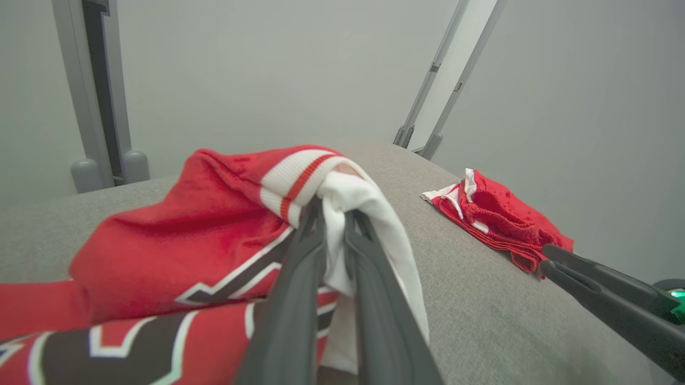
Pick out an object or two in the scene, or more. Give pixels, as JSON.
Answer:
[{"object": "hump", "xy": [236, 225]}]

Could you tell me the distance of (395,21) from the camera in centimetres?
73.6

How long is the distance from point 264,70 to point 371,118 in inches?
17.14

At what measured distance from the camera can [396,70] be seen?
854 millimetres

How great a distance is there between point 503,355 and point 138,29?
61.1 centimetres

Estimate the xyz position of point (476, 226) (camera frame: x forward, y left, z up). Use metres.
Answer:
(0.328, -0.169, -0.053)

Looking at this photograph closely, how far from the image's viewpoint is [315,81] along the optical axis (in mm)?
675

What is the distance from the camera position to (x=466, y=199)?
36.9cm

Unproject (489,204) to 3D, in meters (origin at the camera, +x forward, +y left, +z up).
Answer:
(0.356, -0.202, -0.028)

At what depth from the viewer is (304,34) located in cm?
58.3

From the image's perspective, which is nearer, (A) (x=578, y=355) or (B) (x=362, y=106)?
(A) (x=578, y=355)

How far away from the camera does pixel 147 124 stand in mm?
475

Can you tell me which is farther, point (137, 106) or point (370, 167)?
point (137, 106)

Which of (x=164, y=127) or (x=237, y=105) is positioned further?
(x=237, y=105)

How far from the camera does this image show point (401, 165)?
1.417ft

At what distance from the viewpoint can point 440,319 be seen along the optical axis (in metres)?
0.210

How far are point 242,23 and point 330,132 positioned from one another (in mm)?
389

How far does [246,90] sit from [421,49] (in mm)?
615
